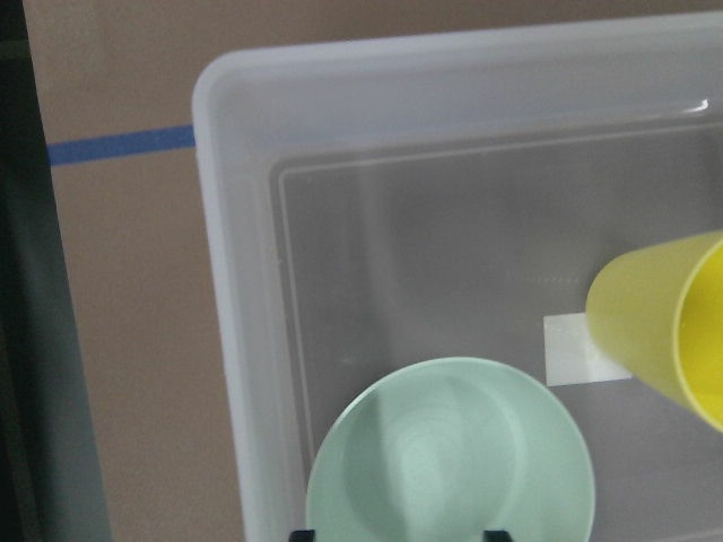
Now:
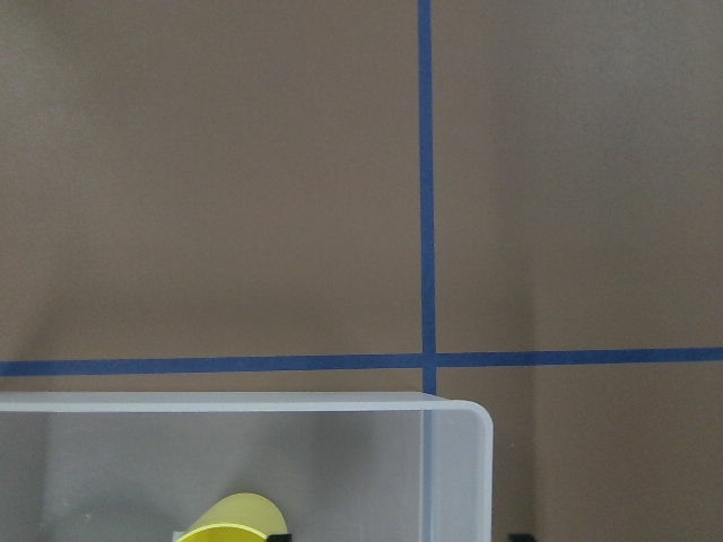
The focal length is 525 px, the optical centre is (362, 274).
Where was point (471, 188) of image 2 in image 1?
out of view
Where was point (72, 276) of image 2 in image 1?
out of view
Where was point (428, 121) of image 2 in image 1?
out of view
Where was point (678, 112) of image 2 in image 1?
out of view
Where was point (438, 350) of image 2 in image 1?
out of view
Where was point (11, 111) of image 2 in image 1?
out of view
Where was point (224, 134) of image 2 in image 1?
out of view
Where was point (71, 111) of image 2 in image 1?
out of view
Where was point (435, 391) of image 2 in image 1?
out of view
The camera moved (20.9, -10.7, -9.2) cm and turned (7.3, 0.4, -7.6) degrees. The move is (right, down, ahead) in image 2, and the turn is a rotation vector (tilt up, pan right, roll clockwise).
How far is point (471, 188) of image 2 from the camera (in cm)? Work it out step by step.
In image 1: out of view, so can't triangulate
Depth ≈ 38.9 cm
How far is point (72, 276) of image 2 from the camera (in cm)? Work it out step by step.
In image 1: out of view, so can't triangulate
Depth ≈ 36.1 cm
